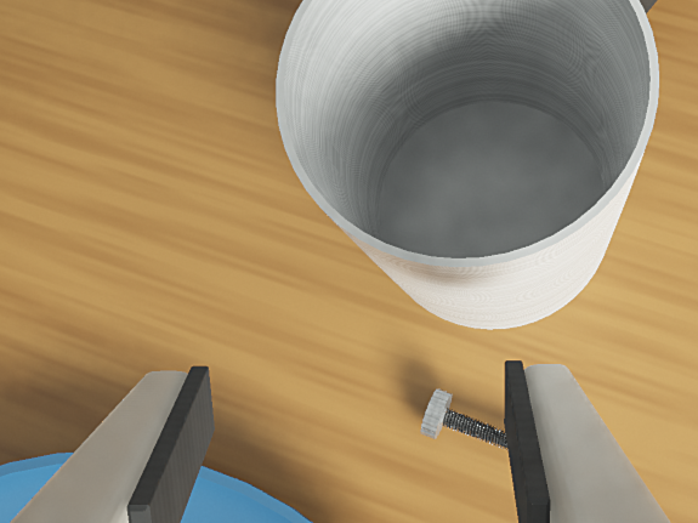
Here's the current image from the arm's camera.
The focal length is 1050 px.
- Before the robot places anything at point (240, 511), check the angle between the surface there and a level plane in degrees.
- 38 degrees
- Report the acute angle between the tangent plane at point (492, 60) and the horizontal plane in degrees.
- 88 degrees
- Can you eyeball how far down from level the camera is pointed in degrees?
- 74 degrees
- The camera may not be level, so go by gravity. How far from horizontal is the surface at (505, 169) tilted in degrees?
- 0 degrees
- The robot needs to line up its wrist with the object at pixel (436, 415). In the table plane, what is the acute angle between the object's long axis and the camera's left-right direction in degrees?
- 22 degrees
